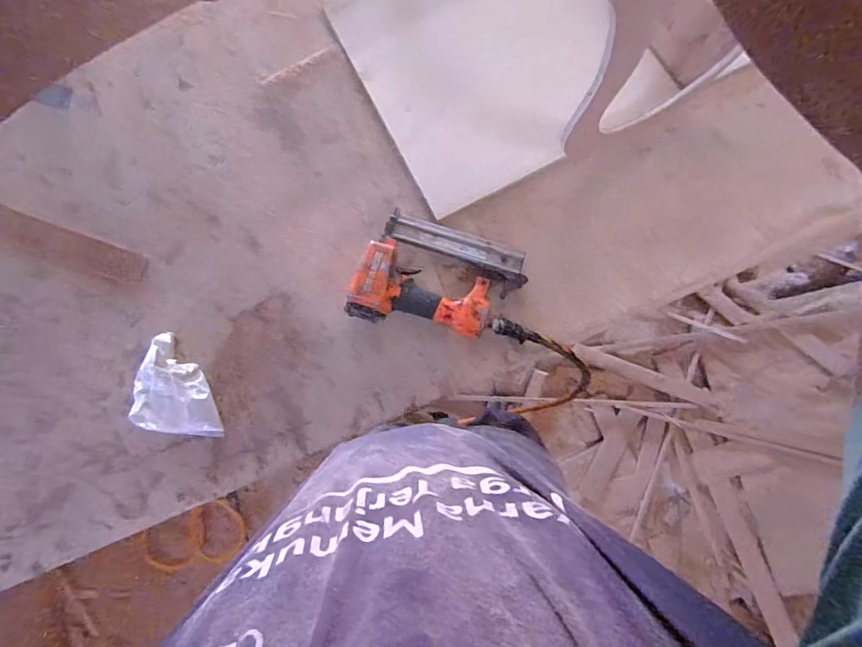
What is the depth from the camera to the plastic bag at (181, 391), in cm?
71.2
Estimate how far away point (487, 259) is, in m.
0.656
